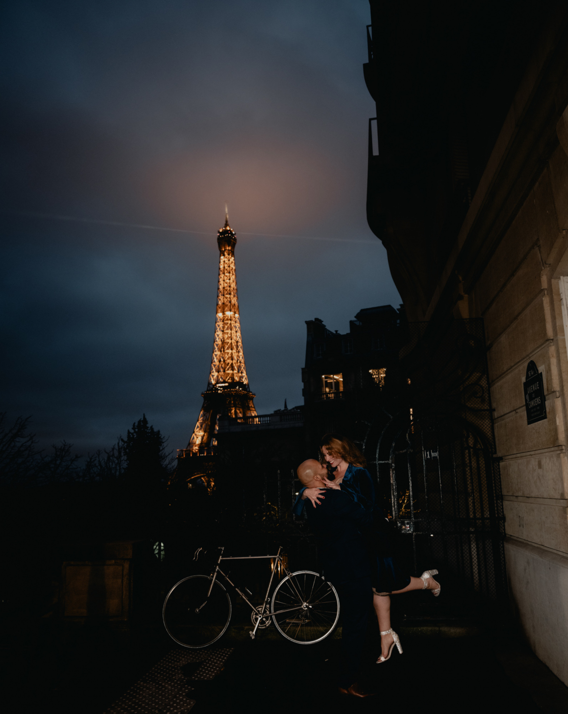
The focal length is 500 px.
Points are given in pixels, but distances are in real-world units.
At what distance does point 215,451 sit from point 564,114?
4139 cm

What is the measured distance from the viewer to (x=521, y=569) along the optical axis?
16.0 feet

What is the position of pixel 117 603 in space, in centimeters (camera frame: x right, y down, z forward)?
(-189, 280, 570)

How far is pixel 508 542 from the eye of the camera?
5281mm

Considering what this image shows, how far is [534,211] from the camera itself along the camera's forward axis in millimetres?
4414

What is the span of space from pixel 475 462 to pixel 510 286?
2899 millimetres

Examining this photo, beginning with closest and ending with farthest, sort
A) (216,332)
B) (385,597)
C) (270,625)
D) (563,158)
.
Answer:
(563,158), (385,597), (270,625), (216,332)

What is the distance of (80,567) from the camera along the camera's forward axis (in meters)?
5.82

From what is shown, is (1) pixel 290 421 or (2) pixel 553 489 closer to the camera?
(2) pixel 553 489

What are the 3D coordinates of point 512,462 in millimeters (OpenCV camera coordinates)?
(2406, 1110, 5281)

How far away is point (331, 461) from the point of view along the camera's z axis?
4379 mm

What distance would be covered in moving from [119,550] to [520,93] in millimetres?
6112

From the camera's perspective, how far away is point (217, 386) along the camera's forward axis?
192 ft

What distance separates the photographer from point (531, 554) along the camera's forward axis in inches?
180

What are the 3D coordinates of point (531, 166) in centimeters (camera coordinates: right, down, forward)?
(213, -164, 432)

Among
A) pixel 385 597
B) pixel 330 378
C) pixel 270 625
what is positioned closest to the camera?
pixel 385 597

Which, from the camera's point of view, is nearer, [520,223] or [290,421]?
[520,223]

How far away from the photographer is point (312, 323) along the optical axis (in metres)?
45.9

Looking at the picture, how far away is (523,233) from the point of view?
4734mm

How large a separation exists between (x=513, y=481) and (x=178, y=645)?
391 centimetres

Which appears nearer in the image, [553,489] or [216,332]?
[553,489]

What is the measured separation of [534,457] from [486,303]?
6.86ft

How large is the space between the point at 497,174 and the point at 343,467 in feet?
10.4
